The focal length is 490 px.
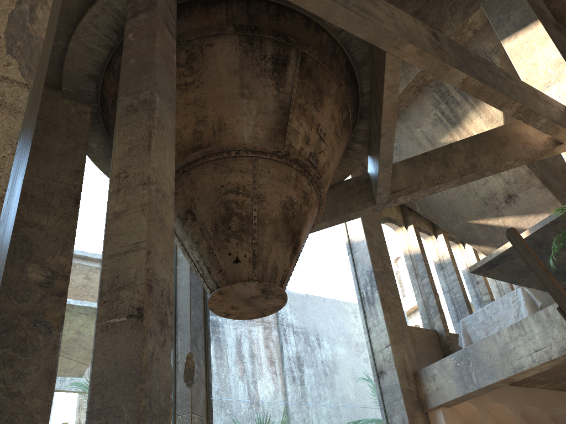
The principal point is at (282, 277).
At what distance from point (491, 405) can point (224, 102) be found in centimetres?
758

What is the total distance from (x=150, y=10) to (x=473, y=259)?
389 inches

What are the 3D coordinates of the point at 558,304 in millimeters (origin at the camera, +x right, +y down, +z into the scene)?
(779, 76, 1373)

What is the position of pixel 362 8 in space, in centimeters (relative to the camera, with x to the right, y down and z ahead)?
(78, -264, 476)

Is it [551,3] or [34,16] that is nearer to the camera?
[34,16]

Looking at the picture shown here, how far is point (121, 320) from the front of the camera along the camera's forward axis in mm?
2596

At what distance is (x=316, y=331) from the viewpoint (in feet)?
175

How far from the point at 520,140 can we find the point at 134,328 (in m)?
6.22

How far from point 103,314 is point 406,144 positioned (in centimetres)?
937

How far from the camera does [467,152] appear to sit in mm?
6963

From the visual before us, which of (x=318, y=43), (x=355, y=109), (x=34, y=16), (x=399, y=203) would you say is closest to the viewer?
(x=34, y=16)

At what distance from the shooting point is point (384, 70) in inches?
204

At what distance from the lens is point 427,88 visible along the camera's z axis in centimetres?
992

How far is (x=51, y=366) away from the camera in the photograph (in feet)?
13.8

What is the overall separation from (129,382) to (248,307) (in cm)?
275

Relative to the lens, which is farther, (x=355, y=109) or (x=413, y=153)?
(x=413, y=153)

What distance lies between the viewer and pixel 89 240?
19.6 meters

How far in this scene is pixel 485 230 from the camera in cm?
1029

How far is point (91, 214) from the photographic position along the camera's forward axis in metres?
19.9

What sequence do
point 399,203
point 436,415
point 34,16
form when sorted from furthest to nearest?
point 436,415 → point 399,203 → point 34,16

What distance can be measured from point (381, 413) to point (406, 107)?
3613 cm

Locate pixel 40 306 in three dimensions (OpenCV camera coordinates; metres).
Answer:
(-2.23, 0.27, 4.47)

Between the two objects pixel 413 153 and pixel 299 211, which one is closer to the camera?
pixel 299 211
